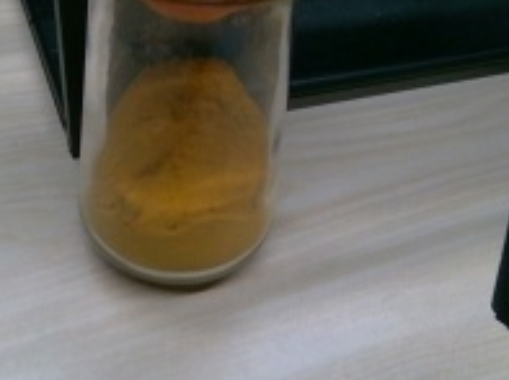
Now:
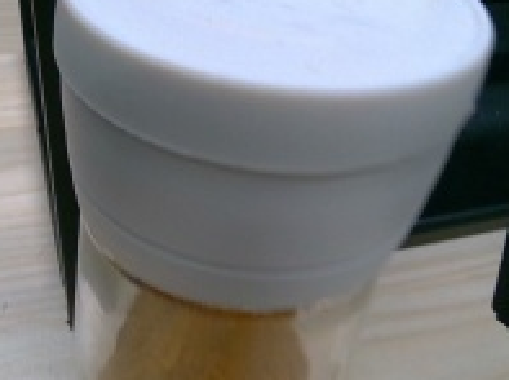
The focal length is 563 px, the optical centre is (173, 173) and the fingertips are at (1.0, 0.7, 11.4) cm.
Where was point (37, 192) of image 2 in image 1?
[33, 70]
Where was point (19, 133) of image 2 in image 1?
[12, 29]
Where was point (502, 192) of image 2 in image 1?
[422, 55]
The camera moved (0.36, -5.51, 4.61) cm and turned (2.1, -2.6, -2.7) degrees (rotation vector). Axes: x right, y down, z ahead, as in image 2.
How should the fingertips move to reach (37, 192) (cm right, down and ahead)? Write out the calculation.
Match in image 1: (33, 70)
Lens distortion: small
Without the rotation = (33, 70) rotated by (-2.1, 2.6, 2.7) degrees = (65, 86)
Shift in y = 86 - 192 = -106 px
Pixels from centre = 86 - 173 = -87 px
Depth = (focal length × move down - pixels from centre × move ahead) / shift = (563 × (-5.51) - (-87) × 4.61) / (-106) = (-3102.13 - (-401.07)) / (-106) = -2701.06 / (-106) = 25.5 cm
Right of the camera = (x - centre x) × depth / focal length = (37 - 173) × 25.5 / 563 = -6.2 cm
Down from the camera = (y - centre y) × depth / focal length = (192 - 173) × 25.5 / 563 = 0.9 cm
Offset = (right, down, depth) - fingertips = (-6.2, 0.9, 25.5) - (1.0, 0.7, 11.4) = (-7.2, 0.2, 14.1) cm
Between the fingers? no
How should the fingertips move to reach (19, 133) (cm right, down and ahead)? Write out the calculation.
Match in image 1: (12, 29)
Lens distortion: small
Without the rotation = (12, 29) rotated by (-2.1, 2.6, 2.7) degrees = (47, 46)
Shift in y = 46 - 133 = -87 px
Pixels from centre = 46 - 173 = -127 px
Depth = (focal length × move down - pixels from centre × move ahead) / shift = (563 × (-5.51) - (-127) × 4.61) / (-87) = (-3102.13 - (-585.47)) / (-87) = -2516.66 / (-87) = 28.9 cm
Right of the camera = (x - centre x) × depth / focal length = (19 - 173) × 28.9 / 563 = -7.9 cm
Down from the camera = (y - centre y) × depth / focal length = (133 - 173) × 28.9 / 563 = -2.1 cm
Offset = (right, down, depth) - fingertips = (-7.9, -2.1, 28.9) - (1.0, 0.7, 11.4) = (-8.9, -2.8, 17.5) cm
Between the fingers? no
